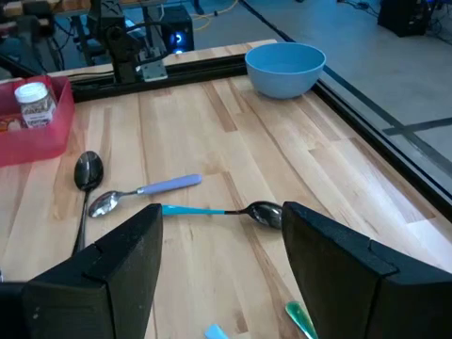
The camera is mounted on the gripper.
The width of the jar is 2.0 inches.
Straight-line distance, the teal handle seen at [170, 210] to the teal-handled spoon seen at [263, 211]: 4.6 inches.
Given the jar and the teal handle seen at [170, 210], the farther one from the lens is the jar.
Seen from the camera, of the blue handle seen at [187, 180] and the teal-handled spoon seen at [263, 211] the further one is the blue handle.
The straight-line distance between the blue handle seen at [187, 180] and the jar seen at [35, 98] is 10.5 inches.
